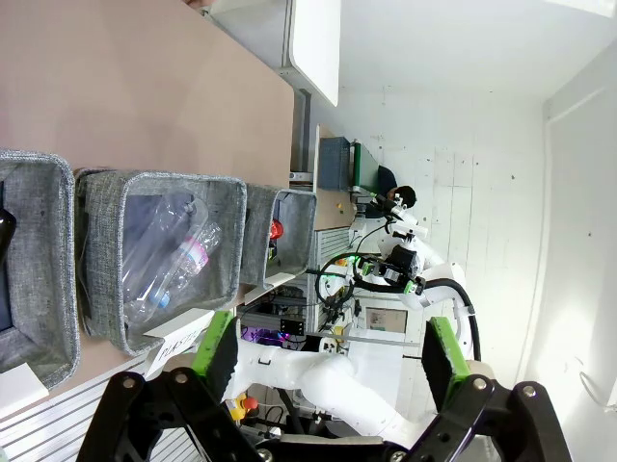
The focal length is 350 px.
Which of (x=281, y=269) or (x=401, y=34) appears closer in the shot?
(x=281, y=269)

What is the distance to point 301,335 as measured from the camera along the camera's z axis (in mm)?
2149

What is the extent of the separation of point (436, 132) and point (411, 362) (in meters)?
2.266

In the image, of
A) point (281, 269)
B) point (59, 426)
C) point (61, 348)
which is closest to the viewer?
point (61, 348)

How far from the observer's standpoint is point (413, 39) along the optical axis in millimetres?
2251

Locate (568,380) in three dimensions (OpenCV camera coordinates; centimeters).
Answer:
(204.7, 114.2, 204.4)

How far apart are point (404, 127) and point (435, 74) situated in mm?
683

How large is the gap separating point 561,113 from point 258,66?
116.05 inches

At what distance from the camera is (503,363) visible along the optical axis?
121.50 inches

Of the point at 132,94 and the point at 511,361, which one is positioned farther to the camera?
the point at 511,361

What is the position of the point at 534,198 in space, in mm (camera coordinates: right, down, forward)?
(2198, -364, 2904)

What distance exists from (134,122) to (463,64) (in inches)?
110.87

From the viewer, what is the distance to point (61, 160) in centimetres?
24.3

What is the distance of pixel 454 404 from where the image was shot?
0.083 m

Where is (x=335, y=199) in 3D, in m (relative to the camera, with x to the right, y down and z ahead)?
(0.183, -0.253, 2.420)

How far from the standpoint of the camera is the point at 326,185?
2142 millimetres

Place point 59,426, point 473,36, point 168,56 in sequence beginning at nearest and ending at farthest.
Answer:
point 59,426
point 168,56
point 473,36

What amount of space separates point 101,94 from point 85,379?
392 millimetres

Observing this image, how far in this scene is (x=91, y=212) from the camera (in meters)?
0.349

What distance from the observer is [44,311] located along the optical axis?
30.5cm

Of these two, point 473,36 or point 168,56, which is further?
point 473,36

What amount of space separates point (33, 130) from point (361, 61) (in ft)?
9.745

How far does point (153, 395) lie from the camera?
0.092 metres
